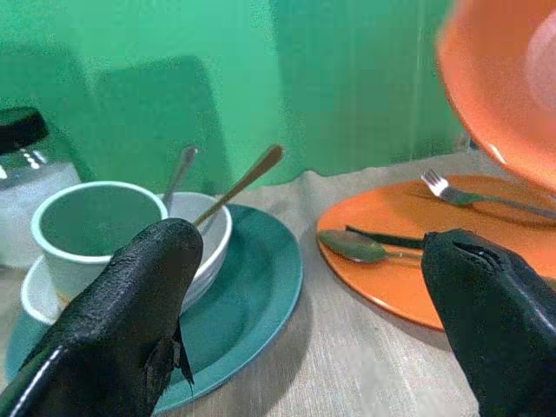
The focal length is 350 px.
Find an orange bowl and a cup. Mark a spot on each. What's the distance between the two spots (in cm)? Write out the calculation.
Orange bowl: at (487, 69), depth: about 25.0 cm
Cup: at (89, 219), depth: about 24.9 cm
Gap across the image: about 30.3 cm
Depth gap = 25.0 - 24.9 = 0.1 cm
Straight-line distance = sqrt(gap across the image^2 + depth gap^2) = sqrt(30.3^2 + 0.1^2) = 30.3 cm
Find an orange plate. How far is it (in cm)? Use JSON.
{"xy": [404, 208], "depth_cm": 35.1}
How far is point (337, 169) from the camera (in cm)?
45.3
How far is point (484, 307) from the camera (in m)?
0.07
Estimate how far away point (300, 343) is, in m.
0.24
